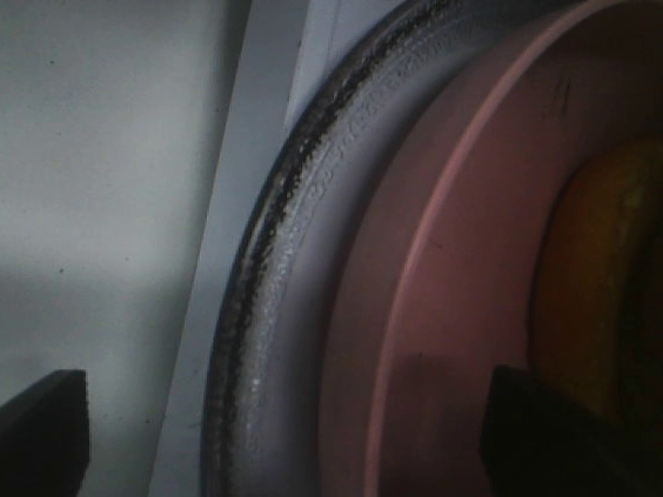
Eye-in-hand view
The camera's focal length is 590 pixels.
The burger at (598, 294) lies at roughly 0.17 m from the camera.
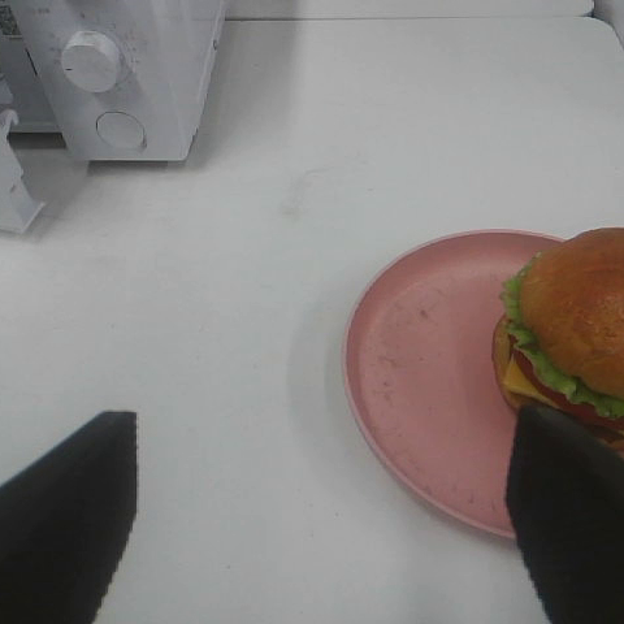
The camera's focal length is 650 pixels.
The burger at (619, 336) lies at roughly 0.30 m from the camera.
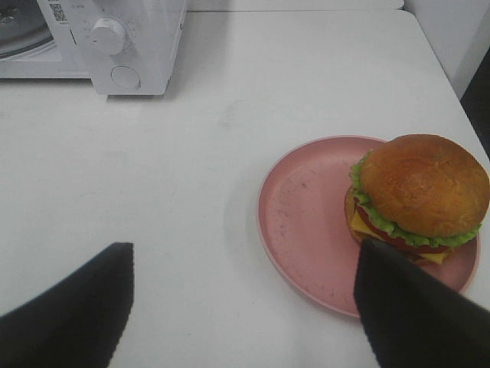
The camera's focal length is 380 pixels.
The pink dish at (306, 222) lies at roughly 0.40 m from the camera.
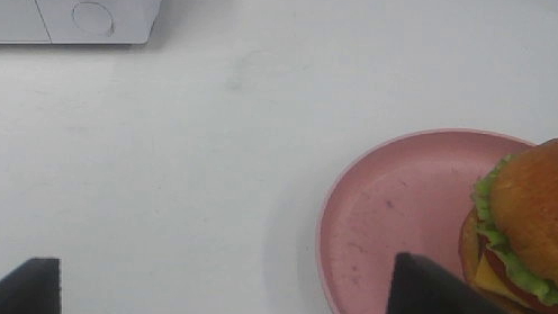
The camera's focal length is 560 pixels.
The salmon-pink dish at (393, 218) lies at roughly 0.40 m from the camera.
